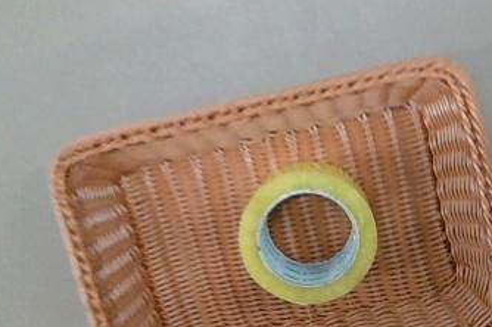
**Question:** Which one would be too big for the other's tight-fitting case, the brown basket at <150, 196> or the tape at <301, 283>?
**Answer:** the brown basket

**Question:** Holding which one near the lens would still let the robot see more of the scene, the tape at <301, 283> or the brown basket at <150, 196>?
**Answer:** the tape

